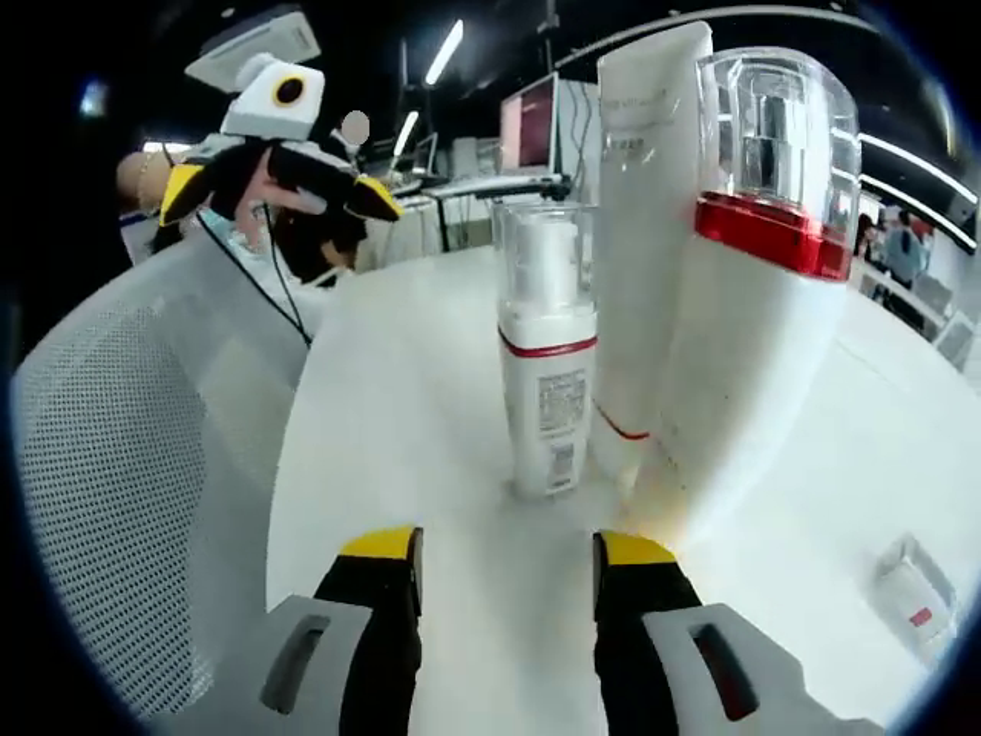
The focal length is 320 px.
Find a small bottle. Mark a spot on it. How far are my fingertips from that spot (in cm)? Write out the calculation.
Where the fingertips would meet: at (536, 514), depth ≈ 12.8 cm
Small bottle: at (546, 310), depth ≈ 9.0 cm
Forward = object depth − fingertip depth = 9.0 − 12.8 = -3.8 cm
Right of the fingertips ≈ -0.1 cm
Down from the fingertips ≈ -7.6 cm
Total distance = √(forward² + right² + down²) = √((-3.8)² + (-0.1)² + (-7.6)²) = 8.5 cm
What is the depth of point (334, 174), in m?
0.183
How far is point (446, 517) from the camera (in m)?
0.140
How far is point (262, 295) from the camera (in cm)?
26.9
